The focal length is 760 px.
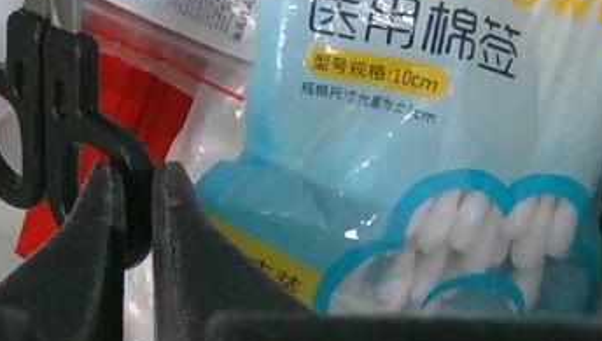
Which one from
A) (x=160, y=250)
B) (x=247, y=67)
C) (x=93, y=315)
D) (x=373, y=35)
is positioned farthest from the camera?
(x=247, y=67)

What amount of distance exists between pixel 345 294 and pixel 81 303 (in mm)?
88

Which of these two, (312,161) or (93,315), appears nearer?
(93,315)

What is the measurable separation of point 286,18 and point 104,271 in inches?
3.24

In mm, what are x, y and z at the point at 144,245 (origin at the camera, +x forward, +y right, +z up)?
(100, -21, -10)

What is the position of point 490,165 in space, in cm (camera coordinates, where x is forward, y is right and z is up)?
(15.5, 3.5, 0.1)

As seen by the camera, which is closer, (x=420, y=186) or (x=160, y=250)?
(x=160, y=250)

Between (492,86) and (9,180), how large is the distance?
10.4cm

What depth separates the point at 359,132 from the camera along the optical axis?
0.155 m

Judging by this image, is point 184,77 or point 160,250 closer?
point 160,250

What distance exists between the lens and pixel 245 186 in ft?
0.542

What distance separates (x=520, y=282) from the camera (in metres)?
0.163

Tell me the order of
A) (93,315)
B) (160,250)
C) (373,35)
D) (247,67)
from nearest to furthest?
(93,315), (160,250), (373,35), (247,67)

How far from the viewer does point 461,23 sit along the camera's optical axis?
151mm

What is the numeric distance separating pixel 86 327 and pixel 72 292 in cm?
1.1

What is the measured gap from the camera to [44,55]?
0.470 ft

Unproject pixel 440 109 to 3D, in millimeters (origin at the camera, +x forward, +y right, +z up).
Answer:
(153, 26, 12)

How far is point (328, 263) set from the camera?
15.8cm

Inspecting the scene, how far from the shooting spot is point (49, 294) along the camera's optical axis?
81 mm

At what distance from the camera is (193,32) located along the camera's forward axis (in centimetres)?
18.4

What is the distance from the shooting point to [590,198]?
0.164m

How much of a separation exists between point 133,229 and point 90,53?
49 mm

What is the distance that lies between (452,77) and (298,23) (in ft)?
0.103
